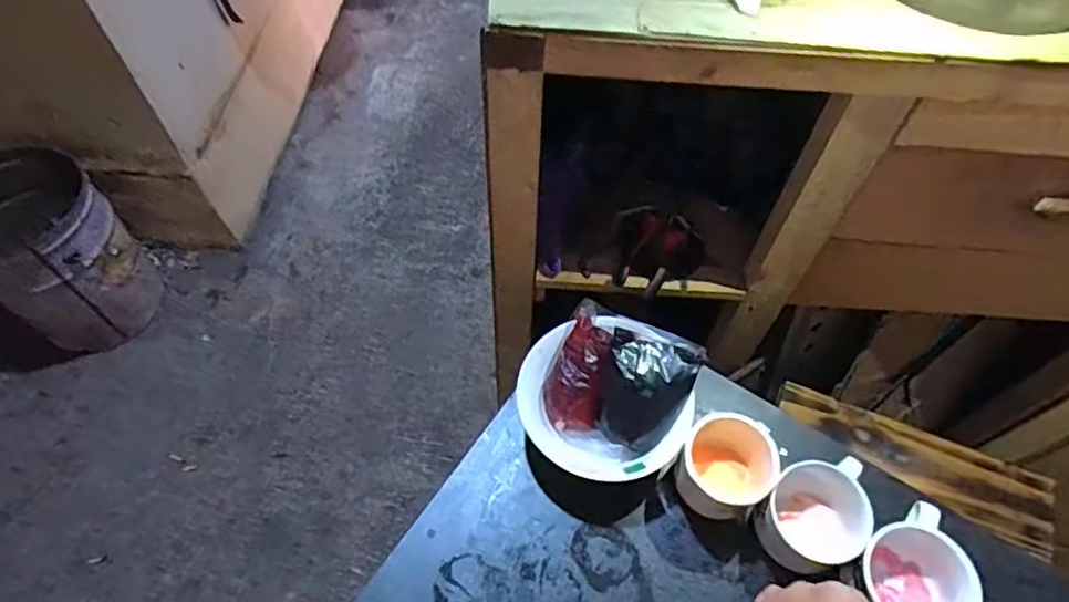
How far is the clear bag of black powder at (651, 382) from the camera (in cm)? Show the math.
Edge pixels: (663, 331), (616, 444)
Actual size ≈ 10.9 cm
Size in pixels = √((663 - 616)² + (444 - 331)²) = 122 px
Focal length ≈ 670 px
Depth = focal length × actual size / size in pixels = 670 × 10.9 / 122 = 59.9 cm
